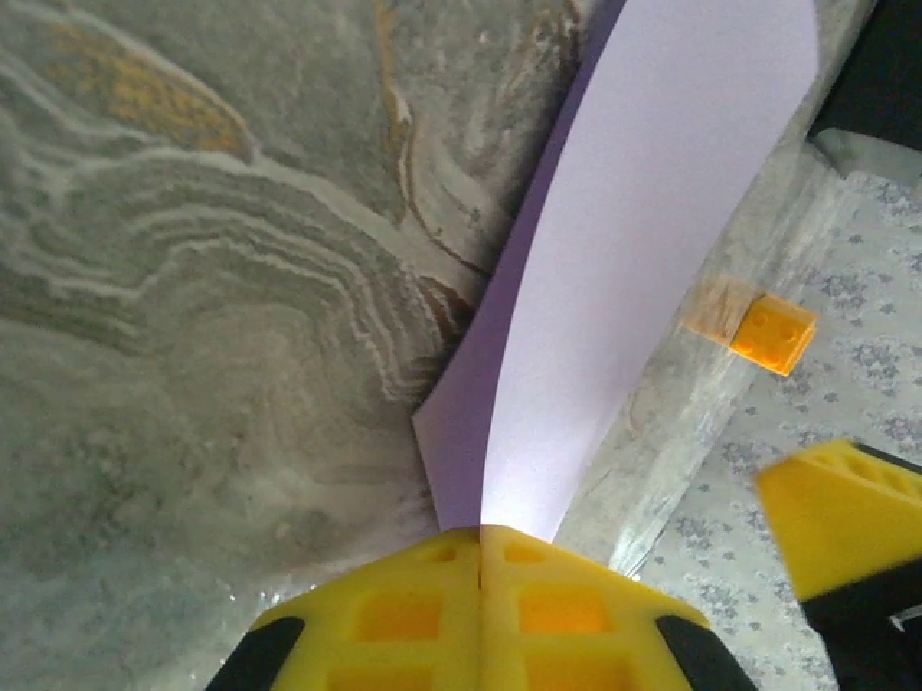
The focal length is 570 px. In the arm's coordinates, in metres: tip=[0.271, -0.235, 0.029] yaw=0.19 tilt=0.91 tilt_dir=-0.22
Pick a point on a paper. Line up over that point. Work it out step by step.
Paper: pixel (680, 104)
Spot straight below the gripper: (402, 499)
Gap right in the picture ≈ 0.075 m
Gap up in the picture ≈ 0.049 m
Picture right, in the arm's axes = (cos(yaw), sin(yaw)) = (cos(0.19), sin(0.19)) = (0.982, 0.189)
Picture up, in the arm's axes = (-sin(yaw), cos(yaw)) = (-0.189, 0.982)
Move = gap right * picture right + gap up * picture up = 0.075 * (0.982, 0.189) + 0.049 * (-0.189, 0.982) = (0.064, 0.062) m
New position = tip + move = (0.271, -0.235) + (0.064, 0.062) = (0.335, -0.173) m
Distance to move = sqrt(0.064^2 + 0.062^2) = 0.089 m
Lined up before the move (within 0.02 m)? 0.089 >= 0.02, so no
